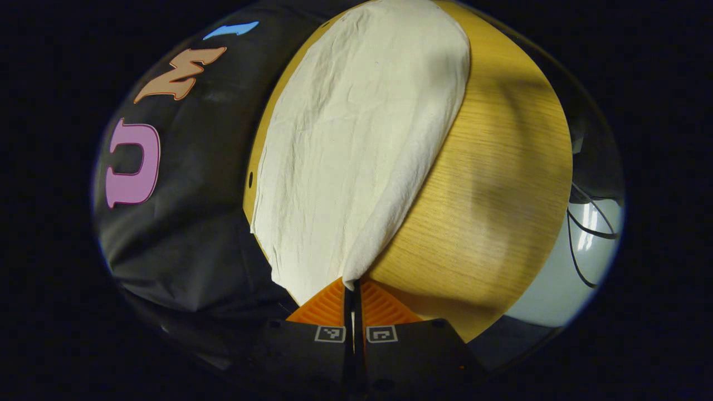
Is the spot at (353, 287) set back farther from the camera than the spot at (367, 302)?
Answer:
yes
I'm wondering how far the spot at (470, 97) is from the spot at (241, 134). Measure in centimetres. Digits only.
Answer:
64.8
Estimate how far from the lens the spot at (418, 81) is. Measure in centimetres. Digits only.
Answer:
9.3
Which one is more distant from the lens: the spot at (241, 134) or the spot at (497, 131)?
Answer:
spot at (241, 134)
